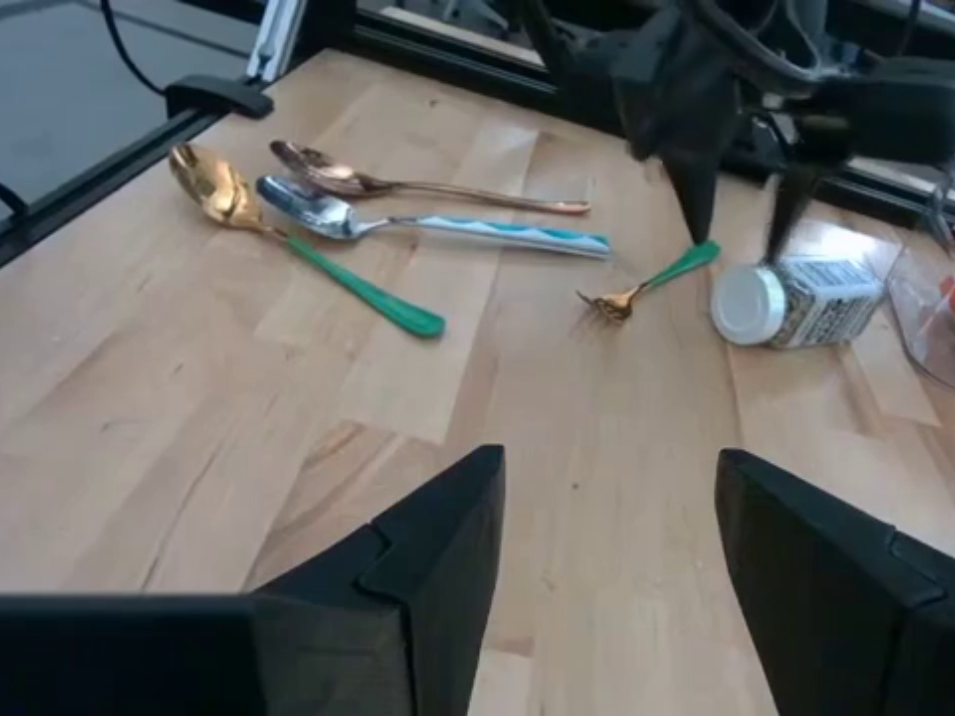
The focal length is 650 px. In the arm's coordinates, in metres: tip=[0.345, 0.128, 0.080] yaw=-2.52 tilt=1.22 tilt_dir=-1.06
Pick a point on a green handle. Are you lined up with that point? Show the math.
Green handle: pixel (418, 321)
Where the gripper would land if lowered straight down: (483, 704)
Gap right in the image ~ -0.045 m
Gap up in the image ~ 0.153 m
Image right, in the arm's axes = (cos(yaw), sin(yaw)) = (cos(-2.52), sin(-2.52)) = (-0.813, -0.582)
Image up, in the arm's axes = (-sin(yaw), cos(yaw)) = (0.582, -0.813)
Move = gap right * image right + gap up * image up = -0.045 * (-0.813, -0.582) + 0.153 * (0.582, -0.813) = (0.126, -0.098) m
Goal = tip + move = (0.345, 0.128) + (0.126, -0.098) = (0.471, 0.030) m
Length of the move = sqrt(0.126**2 + (-0.098)**2) = 0.160 m
Lined up (within 0.02 m)? 0.160 >= 0.02, so no
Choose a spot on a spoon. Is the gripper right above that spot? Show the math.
Spoon: pixel (211, 179)
Where the gripper would land if lowered straight down: (483, 704)
Gap right in the image ~ -0.154 m
Gap up in the image ~ 0.209 m
Image right, in the arm's axes = (cos(yaw), sin(yaw)) = (cos(-2.52), sin(-2.52)) = (-0.813, -0.582)
Image up, in the arm's axes = (-sin(yaw), cos(yaw)) = (0.582, -0.813)
Move = gap right * image right + gap up * image up = -0.154 * (-0.813, -0.582) + 0.209 * (0.582, -0.813) = (0.247, -0.080) m
Goal = tip + move = (0.345, 0.128) + (0.247, -0.080) = (0.592, 0.048) m
Length of the move = sqrt(0.247**2 + (-0.080)**2) = 0.260 m
Lined up (within 0.02 m)? 0.260 >= 0.02, so no
